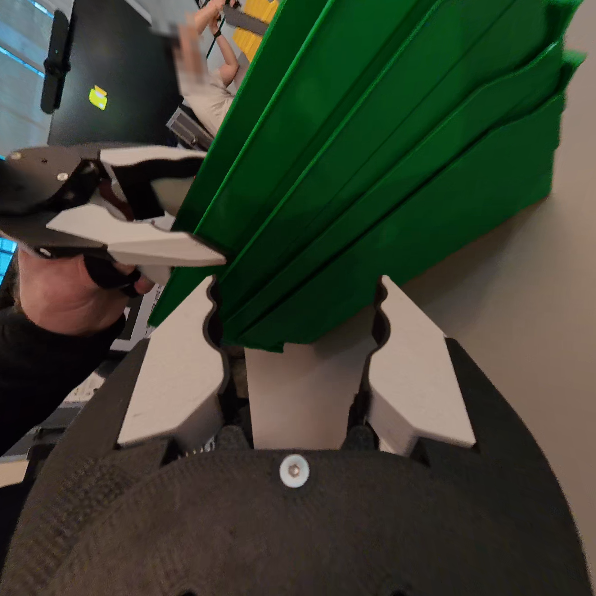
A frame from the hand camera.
- What's the length of the vector from the beige table located at [499, 306] to the point at [234, 556]? Tell me briefly.
- ~8.8 inches
- Where along the depth axis is the dark screen located at [113, 80], counting from the camera? Tell me briefly.
- 100.7 inches or so.
- Need the closer of the point at [428, 249] and the point at [268, 191] to the camera. Tell me briefly.
- The point at [268, 191] sits closer.
- How far off is the beige table located at [499, 306] from whoever took this picture? Tell me briefly.
- That's 7.4 inches.
- what depth is the point at [57, 390] at
Tell me briefly.
- The camera is 10.2 inches from the point at [57, 390].
- From the camera, how far is the point at [299, 221]? Tell me briefly.
- Around 5.8 inches.
